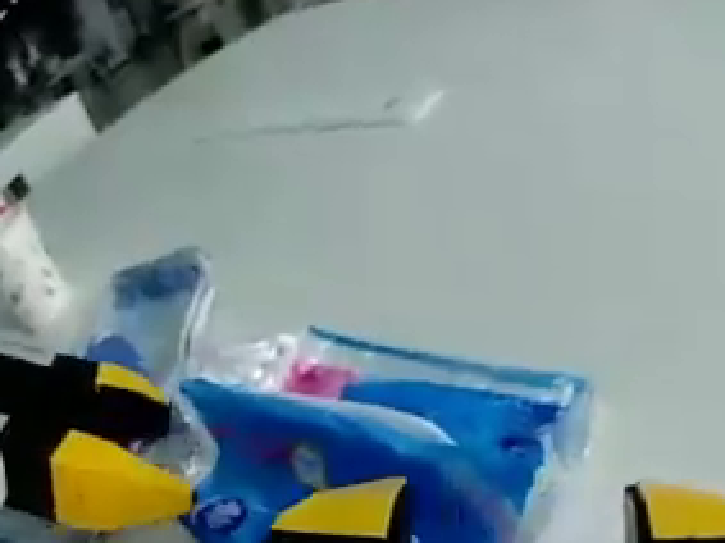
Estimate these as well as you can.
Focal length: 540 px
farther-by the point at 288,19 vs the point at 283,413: 0.949m
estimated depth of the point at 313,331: 0.253m
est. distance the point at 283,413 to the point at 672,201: 0.202m
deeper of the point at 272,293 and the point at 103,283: The point at 103,283
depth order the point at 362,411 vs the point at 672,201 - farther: The point at 672,201
